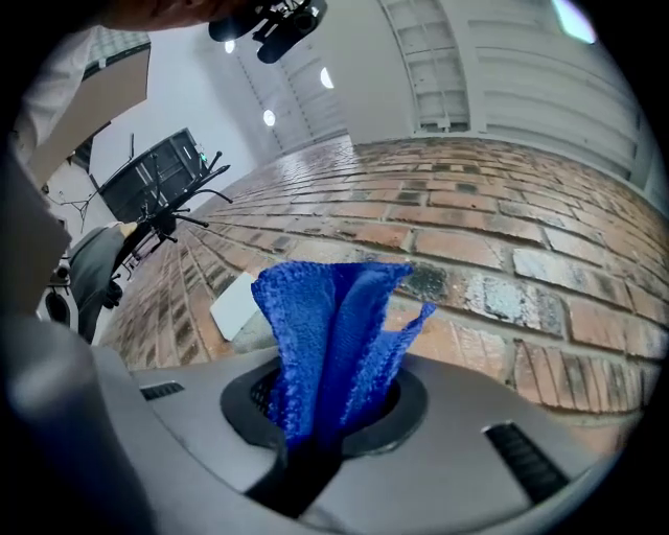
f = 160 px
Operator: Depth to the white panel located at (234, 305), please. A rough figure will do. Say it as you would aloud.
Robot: One hundred ninety-nine millimetres.
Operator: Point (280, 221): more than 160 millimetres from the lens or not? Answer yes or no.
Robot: Yes.
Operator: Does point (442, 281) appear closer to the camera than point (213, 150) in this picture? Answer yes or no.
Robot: Yes.
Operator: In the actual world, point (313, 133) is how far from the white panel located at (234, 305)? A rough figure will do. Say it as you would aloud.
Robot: Four thousand four hundred ninety-three millimetres.
